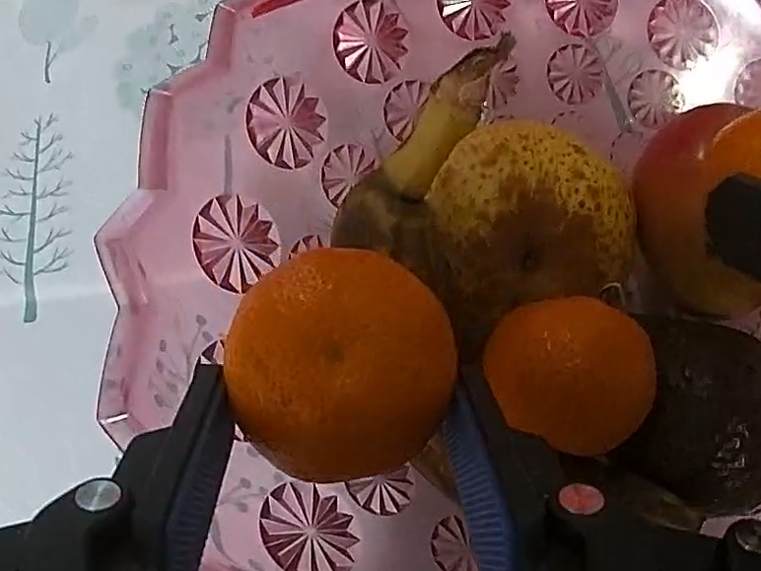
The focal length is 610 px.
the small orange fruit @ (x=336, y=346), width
1.7 inches

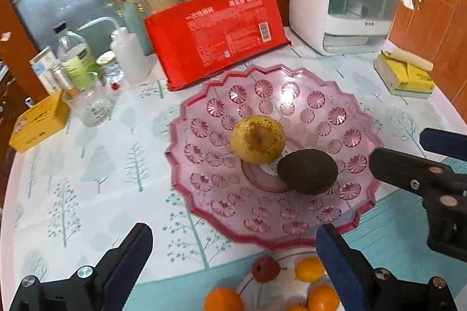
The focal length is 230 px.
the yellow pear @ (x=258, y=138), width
2.7 inches

